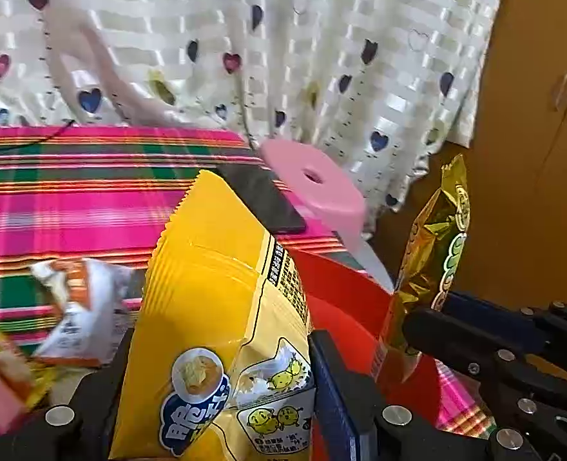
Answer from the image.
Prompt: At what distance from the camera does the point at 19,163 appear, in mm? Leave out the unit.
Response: 432

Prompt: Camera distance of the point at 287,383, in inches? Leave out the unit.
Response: 3.8

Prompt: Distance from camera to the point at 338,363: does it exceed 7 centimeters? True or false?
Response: true

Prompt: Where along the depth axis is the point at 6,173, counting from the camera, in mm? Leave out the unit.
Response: 403

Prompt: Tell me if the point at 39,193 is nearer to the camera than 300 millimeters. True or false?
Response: false

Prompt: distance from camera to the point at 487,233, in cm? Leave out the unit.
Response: 93.5

